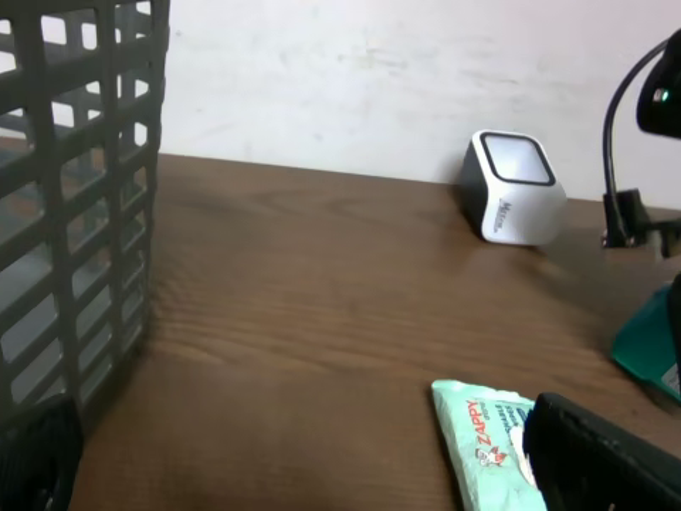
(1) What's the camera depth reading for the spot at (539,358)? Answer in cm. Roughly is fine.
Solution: Around 37cm.
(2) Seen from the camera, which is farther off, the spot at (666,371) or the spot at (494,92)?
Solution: It's the spot at (494,92).
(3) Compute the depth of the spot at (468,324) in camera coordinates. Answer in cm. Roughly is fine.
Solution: It's 39cm away.
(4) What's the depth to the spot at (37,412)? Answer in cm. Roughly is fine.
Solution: 8cm, roughly.
